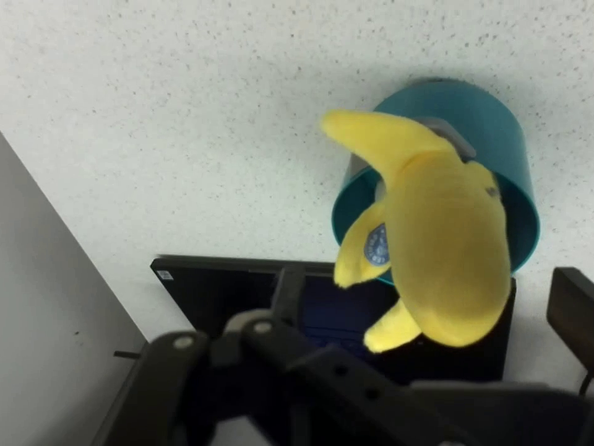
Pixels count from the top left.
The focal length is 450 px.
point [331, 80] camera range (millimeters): 291
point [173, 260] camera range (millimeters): 483
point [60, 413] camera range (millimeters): 619
